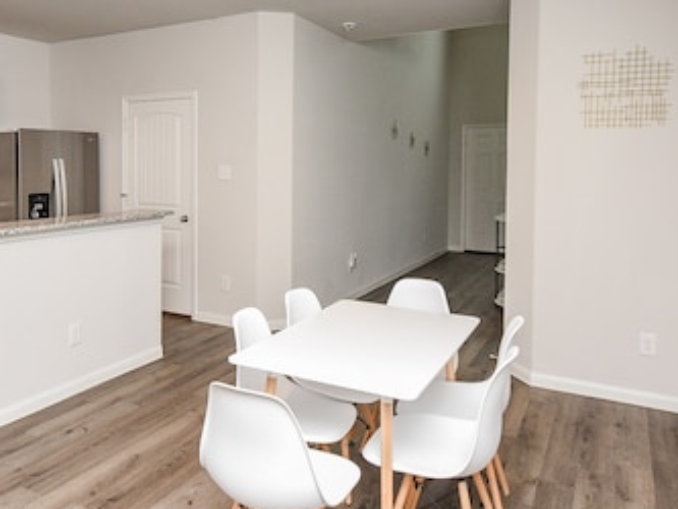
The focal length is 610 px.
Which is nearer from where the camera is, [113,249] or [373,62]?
[113,249]

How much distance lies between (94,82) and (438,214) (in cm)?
538

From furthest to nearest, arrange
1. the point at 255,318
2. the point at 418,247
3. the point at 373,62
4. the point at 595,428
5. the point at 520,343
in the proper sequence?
the point at 418,247, the point at 373,62, the point at 520,343, the point at 595,428, the point at 255,318

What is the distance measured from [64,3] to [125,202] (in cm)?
198

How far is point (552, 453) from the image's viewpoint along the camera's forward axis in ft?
10.8

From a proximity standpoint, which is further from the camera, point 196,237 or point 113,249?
point 196,237

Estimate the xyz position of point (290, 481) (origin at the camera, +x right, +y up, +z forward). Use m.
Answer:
(-0.14, -0.60, 1.71)

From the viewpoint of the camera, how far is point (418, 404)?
263 cm

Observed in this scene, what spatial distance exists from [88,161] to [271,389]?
156 inches

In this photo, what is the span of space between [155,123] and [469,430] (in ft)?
13.5

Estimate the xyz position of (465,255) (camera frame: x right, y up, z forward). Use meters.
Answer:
(1.83, 0.02, 9.43)

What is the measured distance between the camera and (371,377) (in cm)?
209

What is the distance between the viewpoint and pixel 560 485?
297 centimetres

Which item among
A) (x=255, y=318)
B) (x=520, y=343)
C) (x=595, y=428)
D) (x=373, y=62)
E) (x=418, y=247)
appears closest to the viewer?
(x=255, y=318)

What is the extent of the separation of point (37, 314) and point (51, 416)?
57cm

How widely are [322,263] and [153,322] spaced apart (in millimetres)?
1879

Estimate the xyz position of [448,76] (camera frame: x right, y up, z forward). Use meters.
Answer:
(1.66, 2.76, 9.42)

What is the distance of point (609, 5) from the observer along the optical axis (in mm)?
3671

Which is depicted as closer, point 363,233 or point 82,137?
point 82,137

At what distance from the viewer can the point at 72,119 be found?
227 inches

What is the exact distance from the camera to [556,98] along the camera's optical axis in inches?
153

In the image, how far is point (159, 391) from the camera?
12.4 feet

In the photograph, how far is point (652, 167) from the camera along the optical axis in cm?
373
